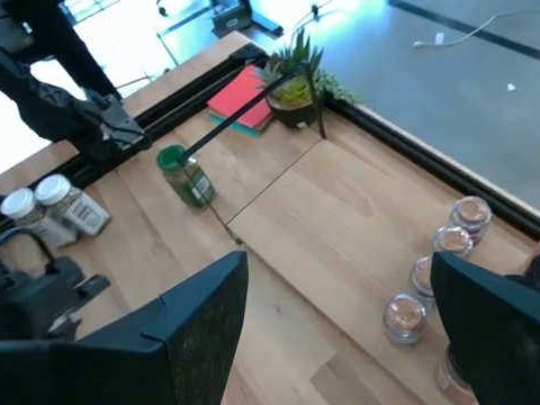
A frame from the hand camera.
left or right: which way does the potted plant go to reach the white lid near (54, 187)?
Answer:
left
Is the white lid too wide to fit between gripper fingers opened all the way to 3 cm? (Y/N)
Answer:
Y
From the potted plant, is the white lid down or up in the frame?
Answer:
down
